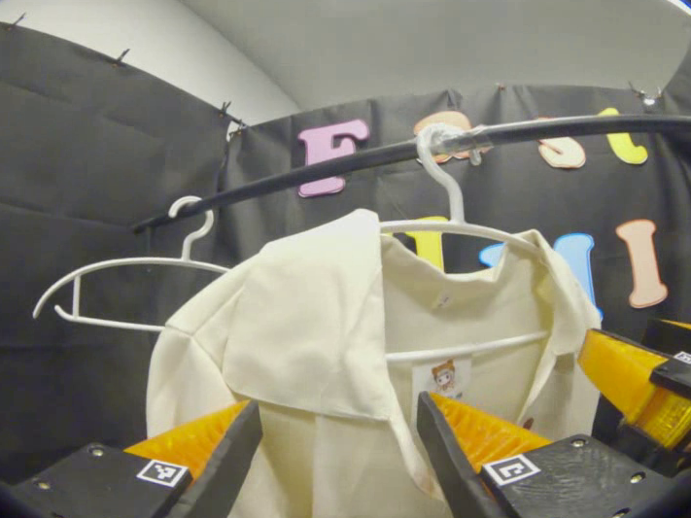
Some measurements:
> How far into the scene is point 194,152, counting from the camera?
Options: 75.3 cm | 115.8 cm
115.8 cm
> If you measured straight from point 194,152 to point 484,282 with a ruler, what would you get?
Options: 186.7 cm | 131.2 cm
131.2 cm
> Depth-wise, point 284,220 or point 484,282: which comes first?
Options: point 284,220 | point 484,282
point 484,282
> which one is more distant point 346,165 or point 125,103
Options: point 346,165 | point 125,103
point 125,103
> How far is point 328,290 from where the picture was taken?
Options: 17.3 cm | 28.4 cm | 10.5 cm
17.3 cm
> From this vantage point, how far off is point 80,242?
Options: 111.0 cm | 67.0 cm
67.0 cm
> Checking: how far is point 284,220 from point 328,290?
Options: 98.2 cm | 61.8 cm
98.2 cm
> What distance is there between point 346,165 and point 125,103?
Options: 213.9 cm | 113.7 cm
113.7 cm
